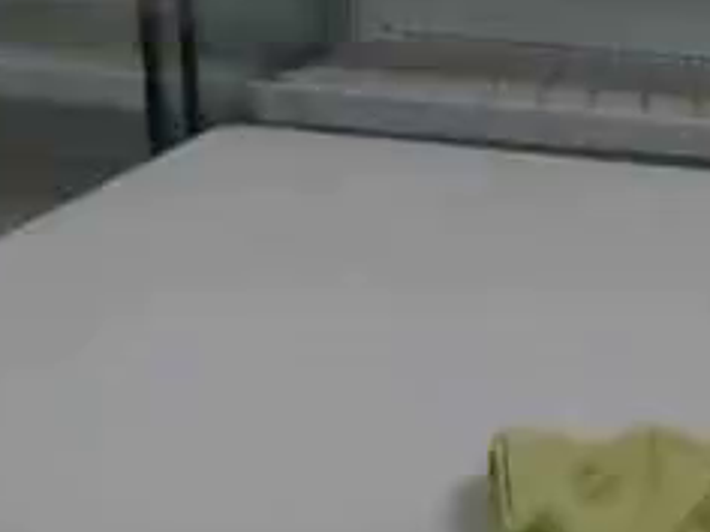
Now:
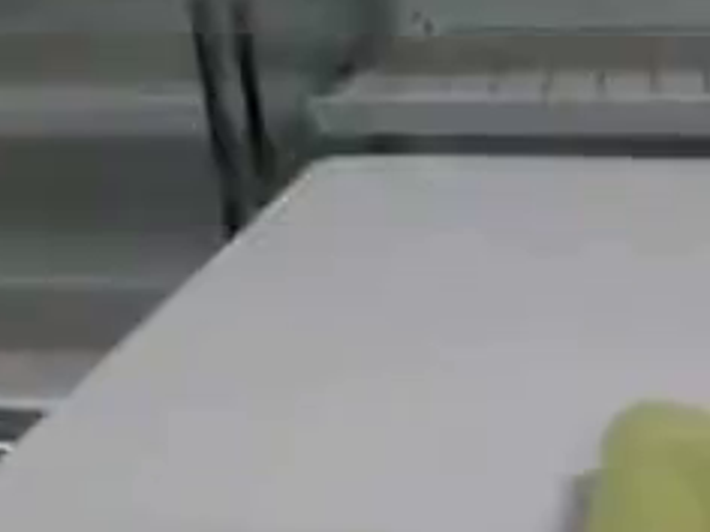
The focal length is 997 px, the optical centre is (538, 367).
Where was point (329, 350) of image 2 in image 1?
[152, 285]
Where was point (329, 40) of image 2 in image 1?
[285, 35]
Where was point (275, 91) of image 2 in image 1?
[214, 71]
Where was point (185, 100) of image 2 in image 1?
[125, 73]
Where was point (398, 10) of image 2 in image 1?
[359, 12]
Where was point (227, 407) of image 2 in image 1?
[34, 323]
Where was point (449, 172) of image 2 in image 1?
[338, 150]
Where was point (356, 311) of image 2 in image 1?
[194, 256]
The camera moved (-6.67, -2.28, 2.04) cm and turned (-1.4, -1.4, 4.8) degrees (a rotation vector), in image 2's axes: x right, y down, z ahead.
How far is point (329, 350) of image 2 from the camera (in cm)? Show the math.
Same point in image 1: (152, 285)
Lens distortion: small
Without the rotation = (152, 285) rotated by (1.4, 1.4, -4.8) degrees = (173, 293)
Shift in x = 173 − 329 = -156 px
Pixels from centre = 173 − 538 = -365 px
Depth = (focal length × move right − pixels from centre × move ahead) / shift = (997 × (-6.67) − (-365) × 2.04) / (-156) = (-6649.99 − (-744.6)) / (-156) = -5905.39 / (-156) = 37.9 cm
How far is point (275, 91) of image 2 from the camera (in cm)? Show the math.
Same point in image 1: (214, 71)
Lens distortion: small
Without the rotation = (214, 71) rotated by (1.4, 1.4, -4.8) degrees = (214, 74)
Shift in x = 214 − 275 = -61 px
Pixels from centre = 214 − 538 = -324 px
Depth = (focal length × move right − pixels from centre × move ahead) / shift = (997 × (-6.67) − (-324) × 2.04) / (-61) = (-6649.99 − (-660.96)) / (-61) = -5989.03 / (-61) = 98.2 cm
